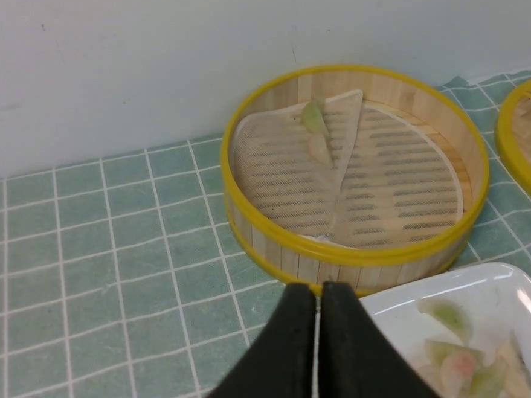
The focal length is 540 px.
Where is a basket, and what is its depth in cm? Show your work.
Position in the image: (301, 259)
Endpoints: (223, 180), (488, 180)
Size in pixels = 488 - 223 = 265 px
Real size ≈ 24.4 cm
Depth = focal length × real size / size in pixels = 540 × 24.4 / 265 = 49.7 cm
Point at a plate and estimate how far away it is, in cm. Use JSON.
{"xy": [500, 297], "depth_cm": 48.8}
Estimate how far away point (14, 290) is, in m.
0.486
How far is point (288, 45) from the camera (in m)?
0.572
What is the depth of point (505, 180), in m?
0.599
